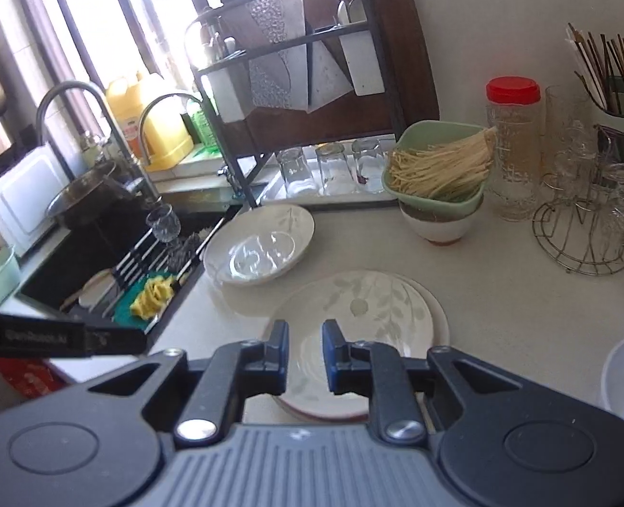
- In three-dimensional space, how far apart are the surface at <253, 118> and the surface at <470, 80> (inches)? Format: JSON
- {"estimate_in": 15.2}
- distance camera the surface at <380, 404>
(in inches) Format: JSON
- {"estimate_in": 2.6}
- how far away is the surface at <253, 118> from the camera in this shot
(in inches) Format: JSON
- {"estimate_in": 22.8}
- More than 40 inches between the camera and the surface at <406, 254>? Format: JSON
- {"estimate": false}
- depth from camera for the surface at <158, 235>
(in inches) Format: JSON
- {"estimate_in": 29.7}
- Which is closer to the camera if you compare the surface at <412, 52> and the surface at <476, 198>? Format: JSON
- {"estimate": "surface at <476, 198>"}
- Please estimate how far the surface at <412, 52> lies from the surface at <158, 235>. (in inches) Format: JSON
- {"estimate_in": 25.4}
